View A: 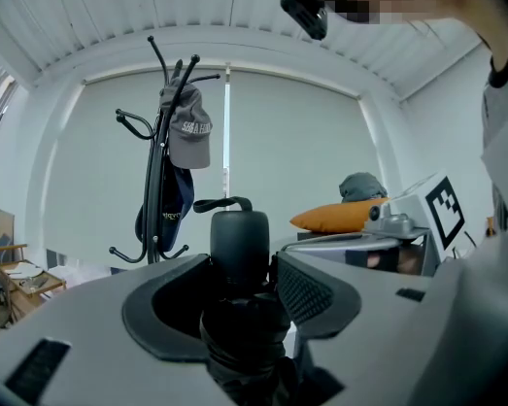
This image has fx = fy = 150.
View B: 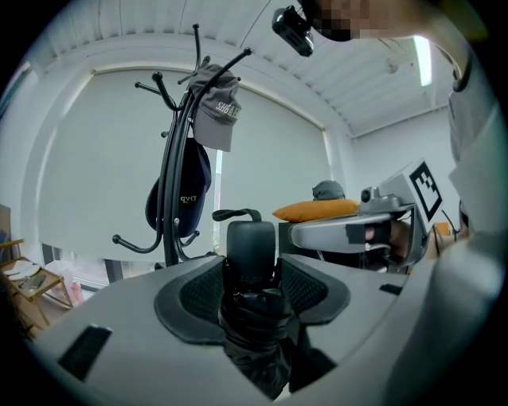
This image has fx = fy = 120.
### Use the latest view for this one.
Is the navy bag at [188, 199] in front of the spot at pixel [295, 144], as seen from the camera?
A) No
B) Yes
B)

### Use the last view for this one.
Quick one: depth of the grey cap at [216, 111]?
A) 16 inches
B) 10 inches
B)

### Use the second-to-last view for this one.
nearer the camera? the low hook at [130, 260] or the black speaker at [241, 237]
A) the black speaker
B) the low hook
A)

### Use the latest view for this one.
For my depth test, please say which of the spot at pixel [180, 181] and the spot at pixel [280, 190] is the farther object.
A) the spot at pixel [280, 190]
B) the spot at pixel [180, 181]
A)

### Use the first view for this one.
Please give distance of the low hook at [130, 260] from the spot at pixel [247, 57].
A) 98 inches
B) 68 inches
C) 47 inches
B)

